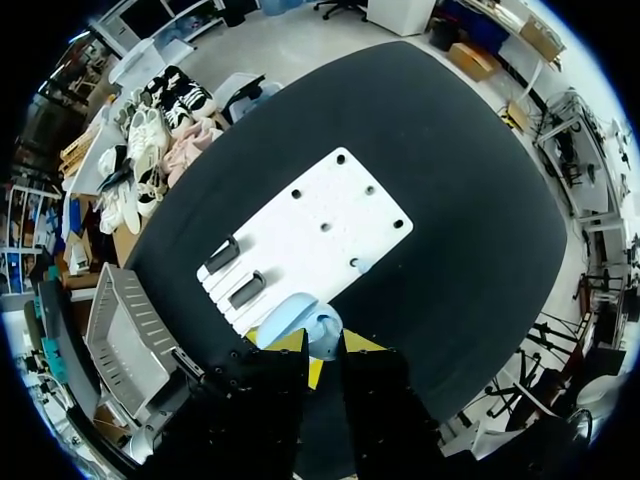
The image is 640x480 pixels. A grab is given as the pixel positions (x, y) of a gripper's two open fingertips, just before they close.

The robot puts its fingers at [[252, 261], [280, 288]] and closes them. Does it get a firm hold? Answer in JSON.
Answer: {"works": true}

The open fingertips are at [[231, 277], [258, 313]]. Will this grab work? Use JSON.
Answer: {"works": true}

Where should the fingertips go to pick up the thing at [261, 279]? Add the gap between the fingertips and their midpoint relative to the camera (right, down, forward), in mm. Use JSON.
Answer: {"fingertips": [[243, 276], [262, 300]], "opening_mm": 43, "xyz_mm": [-100, 52, 277]}

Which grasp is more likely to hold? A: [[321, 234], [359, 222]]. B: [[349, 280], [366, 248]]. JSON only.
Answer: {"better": "B", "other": "misses"}

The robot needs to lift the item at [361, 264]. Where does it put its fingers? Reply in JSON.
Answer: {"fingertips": [[351, 276], [363, 252]]}

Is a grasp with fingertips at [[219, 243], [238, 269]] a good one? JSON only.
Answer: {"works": true}

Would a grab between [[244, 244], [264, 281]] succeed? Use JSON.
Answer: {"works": false, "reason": "finger_hits_object"}

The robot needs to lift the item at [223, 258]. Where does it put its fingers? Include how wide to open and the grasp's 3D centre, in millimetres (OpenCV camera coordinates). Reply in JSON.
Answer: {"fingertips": [[219, 245], [236, 268]], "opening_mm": 43, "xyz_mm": [-138, 8, 280]}

